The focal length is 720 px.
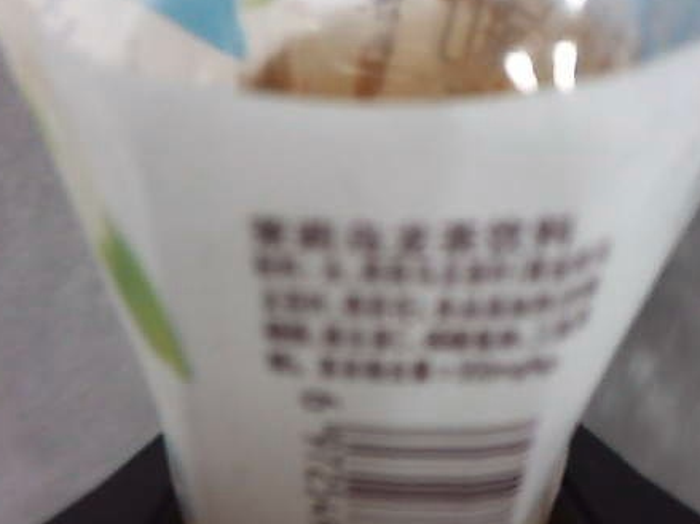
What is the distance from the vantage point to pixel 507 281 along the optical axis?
0.169 metres

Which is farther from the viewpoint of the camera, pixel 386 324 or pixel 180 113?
pixel 180 113

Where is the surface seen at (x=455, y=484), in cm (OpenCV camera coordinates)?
(0.9, 1.9, 6.2)

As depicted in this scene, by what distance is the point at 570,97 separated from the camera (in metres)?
0.230

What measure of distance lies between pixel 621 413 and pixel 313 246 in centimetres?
16.8

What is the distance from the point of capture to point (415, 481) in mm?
63

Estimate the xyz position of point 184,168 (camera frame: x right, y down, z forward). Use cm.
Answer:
(-4.2, -2.4, 18.2)

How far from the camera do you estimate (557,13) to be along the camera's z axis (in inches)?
11.05

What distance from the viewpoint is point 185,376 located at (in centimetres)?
14.8

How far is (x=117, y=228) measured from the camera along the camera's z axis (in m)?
0.220

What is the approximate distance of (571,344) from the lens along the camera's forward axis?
241 mm

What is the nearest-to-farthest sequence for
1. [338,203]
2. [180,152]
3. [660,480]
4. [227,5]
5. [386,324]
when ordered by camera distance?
[386,324], [338,203], [180,152], [227,5], [660,480]

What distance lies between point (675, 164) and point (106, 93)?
0.210 m

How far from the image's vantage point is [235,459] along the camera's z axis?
107mm

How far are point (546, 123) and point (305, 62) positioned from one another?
7.4 cm

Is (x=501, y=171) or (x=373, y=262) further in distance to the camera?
(x=501, y=171)

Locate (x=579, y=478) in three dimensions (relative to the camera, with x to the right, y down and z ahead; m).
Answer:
(0.027, 0.025, 0.086)

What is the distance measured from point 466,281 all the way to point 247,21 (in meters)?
0.117

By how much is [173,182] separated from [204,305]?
0.040 m

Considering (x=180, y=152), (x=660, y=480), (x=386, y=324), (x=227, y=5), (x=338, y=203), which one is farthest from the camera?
(x=660, y=480)

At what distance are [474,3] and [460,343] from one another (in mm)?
142

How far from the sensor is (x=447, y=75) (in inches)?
8.76

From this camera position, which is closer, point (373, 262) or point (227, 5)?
point (373, 262)
